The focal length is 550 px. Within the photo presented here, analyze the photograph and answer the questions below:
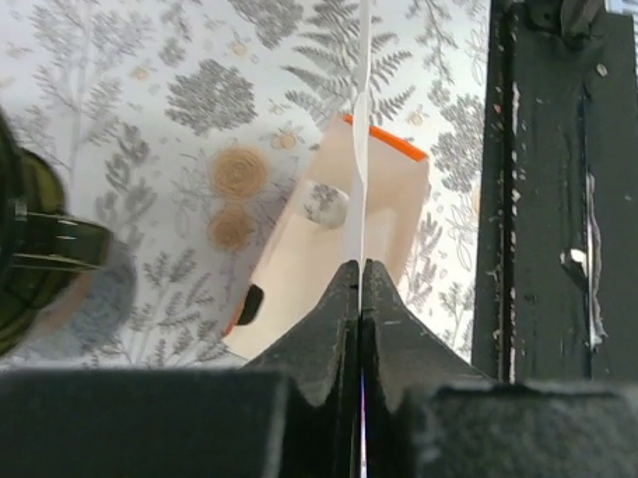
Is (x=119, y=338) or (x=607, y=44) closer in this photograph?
(x=119, y=338)

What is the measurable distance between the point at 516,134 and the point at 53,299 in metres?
0.338

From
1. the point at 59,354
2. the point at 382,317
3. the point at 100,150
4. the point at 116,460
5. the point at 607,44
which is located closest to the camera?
the point at 116,460

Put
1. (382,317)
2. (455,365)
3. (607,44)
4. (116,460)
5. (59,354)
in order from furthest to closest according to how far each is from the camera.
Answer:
(607,44) > (59,354) > (382,317) > (455,365) > (116,460)

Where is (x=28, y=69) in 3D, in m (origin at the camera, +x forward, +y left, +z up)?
(0.390, 0.201, 0.118)

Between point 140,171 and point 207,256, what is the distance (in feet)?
0.247

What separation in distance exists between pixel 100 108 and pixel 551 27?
0.359 metres

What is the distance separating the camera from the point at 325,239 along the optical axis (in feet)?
1.271

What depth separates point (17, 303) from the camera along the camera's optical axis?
22.9 centimetres

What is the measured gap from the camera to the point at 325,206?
39.2cm

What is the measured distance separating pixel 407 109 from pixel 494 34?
111 millimetres

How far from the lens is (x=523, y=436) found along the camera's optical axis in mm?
31

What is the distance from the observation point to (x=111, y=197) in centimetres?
37.9

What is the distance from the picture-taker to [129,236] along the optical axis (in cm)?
37.5

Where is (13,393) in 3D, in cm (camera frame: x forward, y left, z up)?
(3.5, 1.8, -0.9)

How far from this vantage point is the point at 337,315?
0.347ft

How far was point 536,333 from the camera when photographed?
15.26 inches

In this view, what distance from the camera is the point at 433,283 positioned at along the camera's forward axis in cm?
38.9

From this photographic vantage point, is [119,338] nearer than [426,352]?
No

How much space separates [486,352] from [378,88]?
8.35 inches

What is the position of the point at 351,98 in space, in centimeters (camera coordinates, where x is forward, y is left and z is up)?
(41.1, -2.5, 10.7)

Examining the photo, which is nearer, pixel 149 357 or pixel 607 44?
pixel 149 357

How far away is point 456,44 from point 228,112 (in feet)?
0.627
